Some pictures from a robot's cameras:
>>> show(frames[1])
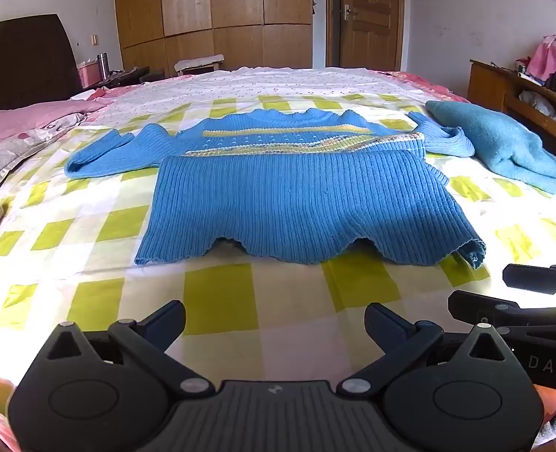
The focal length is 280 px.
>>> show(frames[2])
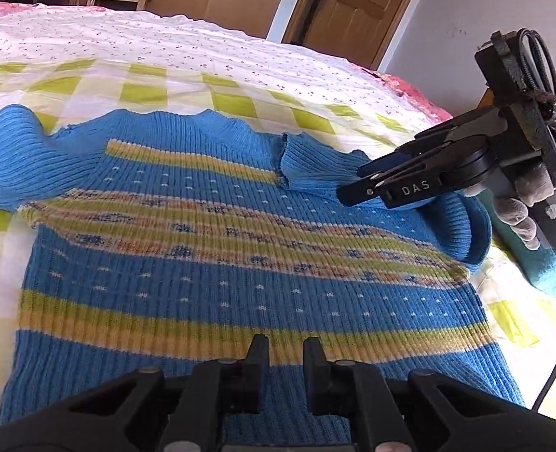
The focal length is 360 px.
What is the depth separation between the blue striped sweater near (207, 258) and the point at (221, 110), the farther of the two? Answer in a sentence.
Along the optical axis, the point at (221, 110) lies beyond the blue striped sweater near (207, 258) by 209 mm.
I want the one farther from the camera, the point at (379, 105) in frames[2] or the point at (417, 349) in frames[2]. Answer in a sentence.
For the point at (379, 105) in frames[2] versus the point at (417, 349) in frames[2], the deeper object is the point at (379, 105) in frames[2].
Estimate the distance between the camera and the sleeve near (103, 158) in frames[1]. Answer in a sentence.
The sleeve near (103, 158) in frames[1] is at a depth of 381 mm.
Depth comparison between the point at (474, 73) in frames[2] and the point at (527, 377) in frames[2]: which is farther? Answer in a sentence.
Checking the point at (474, 73) in frames[2] against the point at (527, 377) in frames[2], the farther from the camera turns out to be the point at (474, 73) in frames[2].
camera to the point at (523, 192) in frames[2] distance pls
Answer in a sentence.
The z-distance from the camera to the point at (523, 192) in frames[2] is 209 mm.
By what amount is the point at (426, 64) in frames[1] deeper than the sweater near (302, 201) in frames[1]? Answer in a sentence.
Taking the sweater near (302, 201) in frames[1] as the reference, the point at (426, 64) in frames[1] is farther away by 2030 mm.
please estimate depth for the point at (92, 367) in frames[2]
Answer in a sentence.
The depth of the point at (92, 367) in frames[2] is 143 mm.
